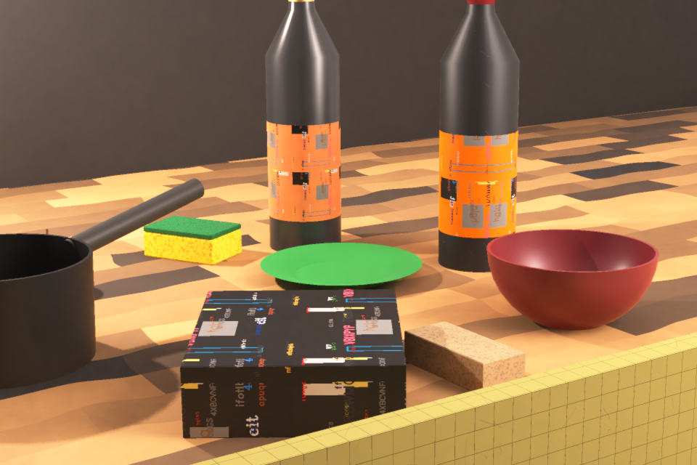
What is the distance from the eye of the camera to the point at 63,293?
1.036 metres

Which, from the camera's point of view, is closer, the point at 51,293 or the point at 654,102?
the point at 51,293

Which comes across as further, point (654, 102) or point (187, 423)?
point (654, 102)

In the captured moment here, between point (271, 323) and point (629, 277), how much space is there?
342 mm

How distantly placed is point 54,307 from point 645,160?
4.084ft

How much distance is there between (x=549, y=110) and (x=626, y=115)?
201mm

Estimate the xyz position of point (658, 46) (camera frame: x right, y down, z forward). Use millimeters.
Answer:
(650, -389, 2536)

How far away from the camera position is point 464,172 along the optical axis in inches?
52.64

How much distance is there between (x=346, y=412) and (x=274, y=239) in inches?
22.35

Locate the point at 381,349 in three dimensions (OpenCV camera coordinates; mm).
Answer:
(26, 91, 937)

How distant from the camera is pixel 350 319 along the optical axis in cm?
101.1

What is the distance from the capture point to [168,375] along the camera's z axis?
3.447 ft

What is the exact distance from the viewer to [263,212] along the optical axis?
65.41 inches

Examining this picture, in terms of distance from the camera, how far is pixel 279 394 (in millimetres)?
910

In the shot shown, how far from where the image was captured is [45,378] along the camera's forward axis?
40.82 inches

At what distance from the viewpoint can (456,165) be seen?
1.340m

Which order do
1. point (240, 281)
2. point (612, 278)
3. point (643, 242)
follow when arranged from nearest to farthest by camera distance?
point (612, 278), point (643, 242), point (240, 281)

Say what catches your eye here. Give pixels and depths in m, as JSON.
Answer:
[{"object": "box", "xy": [462, 356], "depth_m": 1.010}, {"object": "bottle", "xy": [303, 131], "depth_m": 1.407}]
